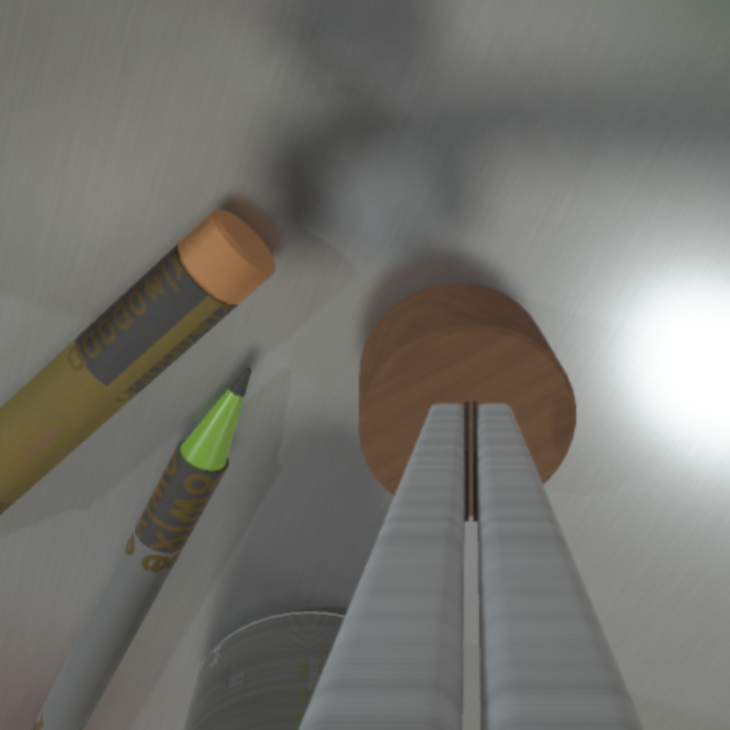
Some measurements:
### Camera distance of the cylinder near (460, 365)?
around 151 millimeters

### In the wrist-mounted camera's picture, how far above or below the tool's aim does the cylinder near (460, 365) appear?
up 5 millimeters

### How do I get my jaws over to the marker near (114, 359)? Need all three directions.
left 76 millimeters, up 5 millimeters, forward 22 millimeters

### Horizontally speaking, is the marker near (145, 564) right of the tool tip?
nope

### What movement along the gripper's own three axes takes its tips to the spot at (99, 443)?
left 93 millimeters, down 25 millimeters, forward 39 millimeters

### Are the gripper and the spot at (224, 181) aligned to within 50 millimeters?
nope

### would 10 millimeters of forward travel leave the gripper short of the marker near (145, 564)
yep

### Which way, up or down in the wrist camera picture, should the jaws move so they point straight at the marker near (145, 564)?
down

